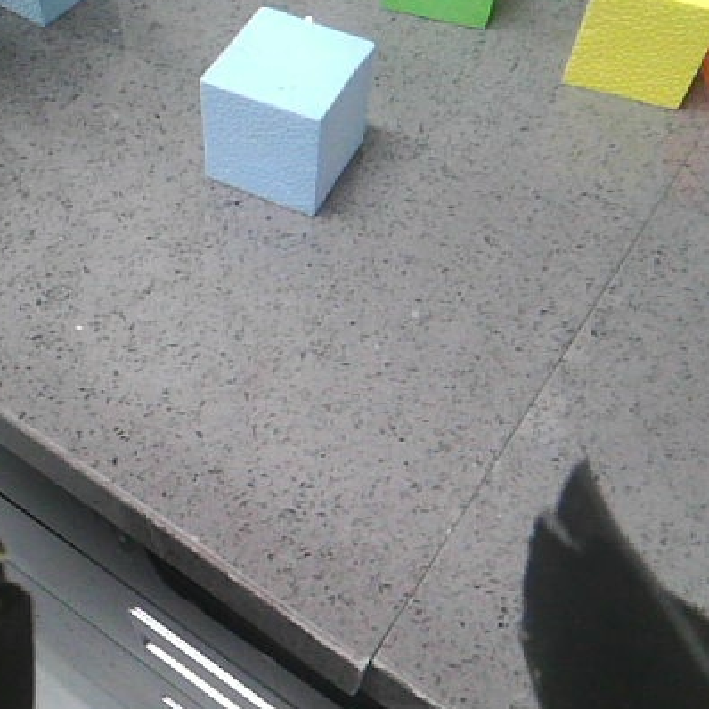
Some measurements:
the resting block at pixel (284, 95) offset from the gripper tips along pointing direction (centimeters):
29.5
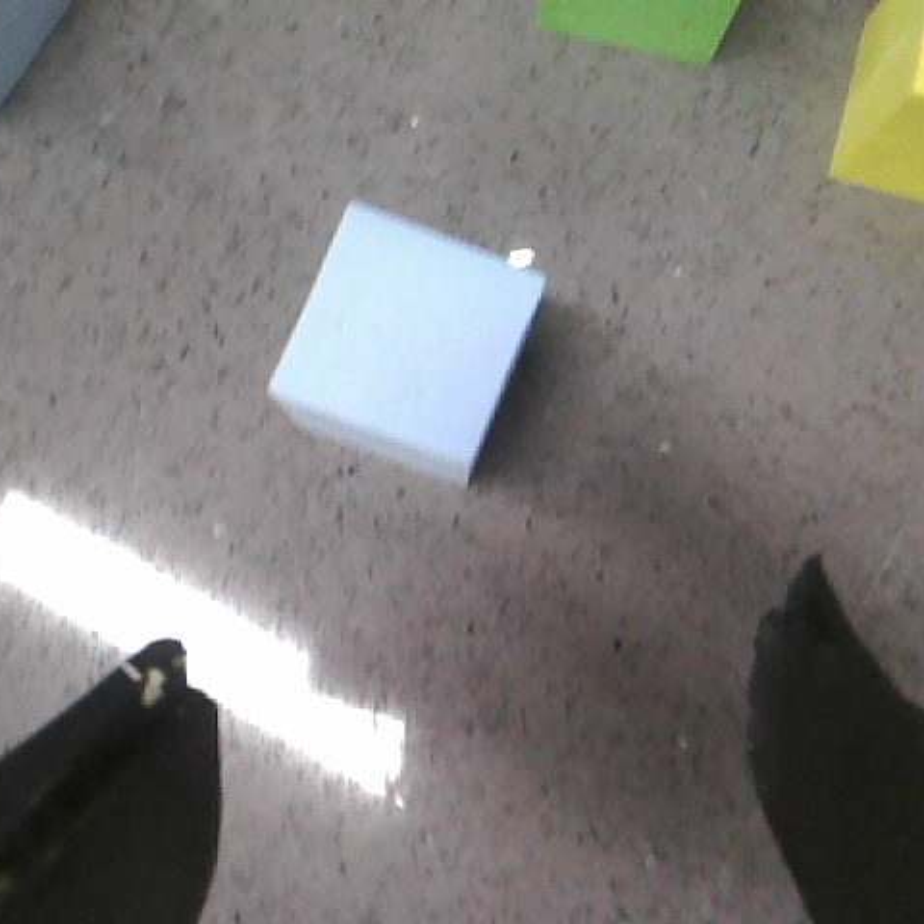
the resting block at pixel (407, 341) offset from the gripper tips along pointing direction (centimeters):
14.9
